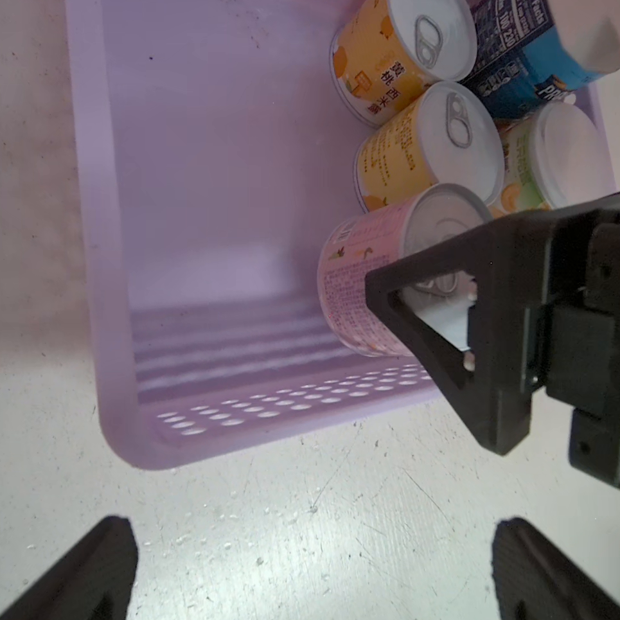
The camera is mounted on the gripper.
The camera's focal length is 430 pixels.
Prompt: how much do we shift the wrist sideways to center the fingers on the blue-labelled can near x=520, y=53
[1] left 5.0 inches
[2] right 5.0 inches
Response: 2

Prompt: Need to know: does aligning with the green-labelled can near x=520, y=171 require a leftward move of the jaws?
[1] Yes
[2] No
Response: 2

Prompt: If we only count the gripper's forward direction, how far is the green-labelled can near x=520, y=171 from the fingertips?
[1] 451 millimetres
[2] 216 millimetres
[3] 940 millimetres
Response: 2

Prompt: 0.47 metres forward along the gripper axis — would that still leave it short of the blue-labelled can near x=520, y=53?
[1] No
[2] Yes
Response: 1

